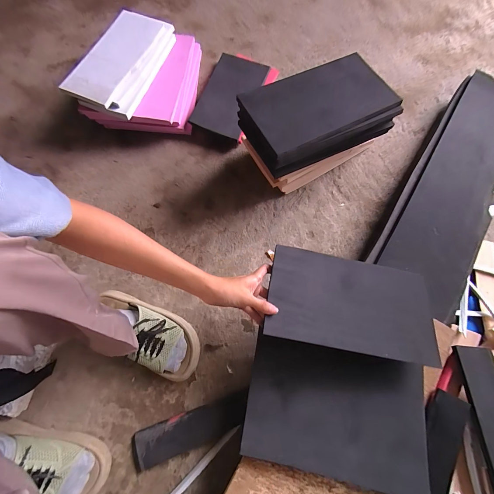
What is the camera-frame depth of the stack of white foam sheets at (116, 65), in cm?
61.7
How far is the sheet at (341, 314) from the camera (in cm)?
41.8
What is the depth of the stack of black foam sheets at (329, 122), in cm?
51.4
